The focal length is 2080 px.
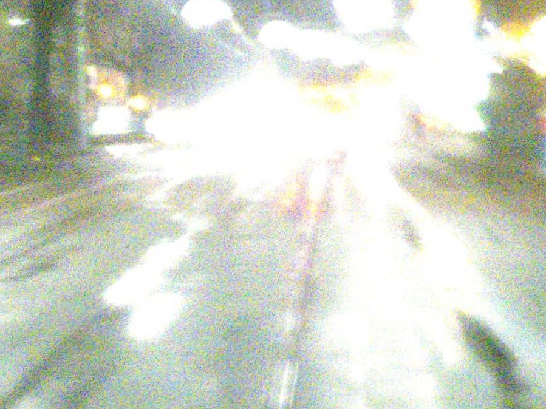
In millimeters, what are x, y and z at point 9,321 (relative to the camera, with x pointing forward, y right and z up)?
(14646, -1843, -810)

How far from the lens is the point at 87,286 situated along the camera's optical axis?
17.7 metres

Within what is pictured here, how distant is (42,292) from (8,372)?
511 cm

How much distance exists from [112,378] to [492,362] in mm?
2375

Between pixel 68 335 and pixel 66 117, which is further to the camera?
pixel 66 117

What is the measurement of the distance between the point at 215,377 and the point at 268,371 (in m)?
0.53

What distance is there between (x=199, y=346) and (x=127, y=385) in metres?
1.86

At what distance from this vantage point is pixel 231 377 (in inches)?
457

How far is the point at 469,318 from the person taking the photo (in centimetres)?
1455

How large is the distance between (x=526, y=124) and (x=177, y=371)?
60.2 metres

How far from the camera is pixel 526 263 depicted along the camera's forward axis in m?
19.8

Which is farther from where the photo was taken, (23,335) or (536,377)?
(23,335)

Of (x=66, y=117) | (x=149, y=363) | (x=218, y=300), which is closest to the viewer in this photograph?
(x=149, y=363)

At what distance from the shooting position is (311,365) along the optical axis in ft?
39.9

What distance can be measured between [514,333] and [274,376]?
2911mm

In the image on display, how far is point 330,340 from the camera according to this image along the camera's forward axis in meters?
13.5

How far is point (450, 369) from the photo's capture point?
1202cm

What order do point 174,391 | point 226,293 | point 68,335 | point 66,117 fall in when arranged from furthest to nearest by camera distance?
point 66,117 → point 226,293 → point 68,335 → point 174,391

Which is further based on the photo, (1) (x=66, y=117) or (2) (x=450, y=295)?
(1) (x=66, y=117)

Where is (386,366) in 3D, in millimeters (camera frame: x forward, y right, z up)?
(12382, 674, -955)

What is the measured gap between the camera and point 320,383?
11379 millimetres

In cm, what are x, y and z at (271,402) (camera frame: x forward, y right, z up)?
(1075, -1, -101)

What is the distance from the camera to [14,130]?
62.8 metres
